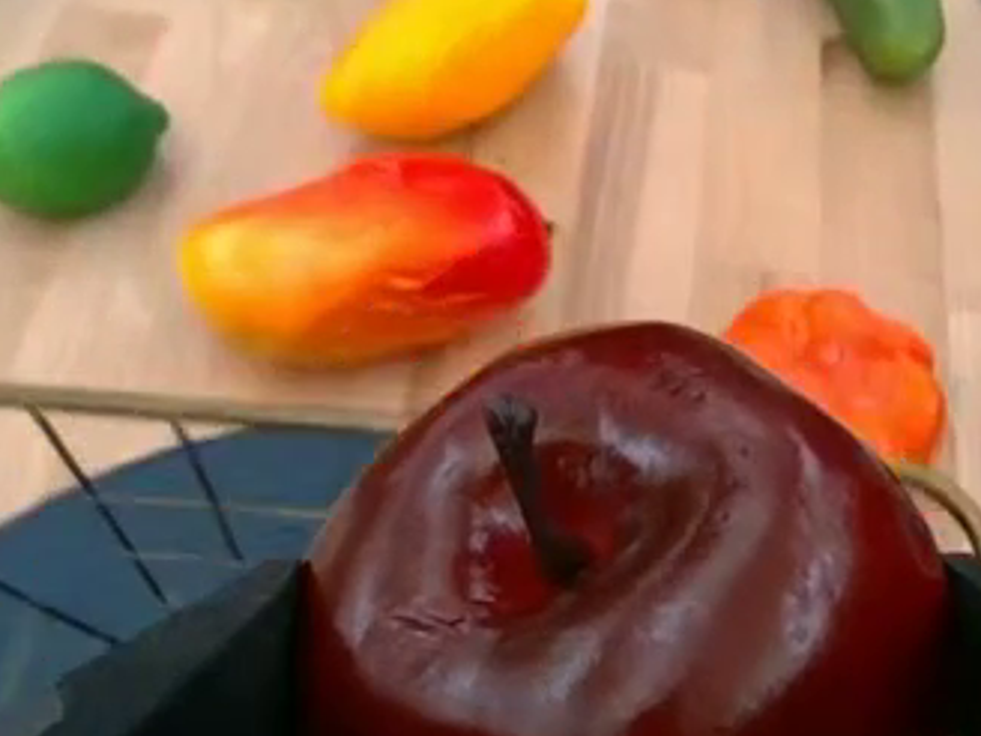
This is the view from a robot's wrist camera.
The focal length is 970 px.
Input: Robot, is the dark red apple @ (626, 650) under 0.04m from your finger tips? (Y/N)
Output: Y
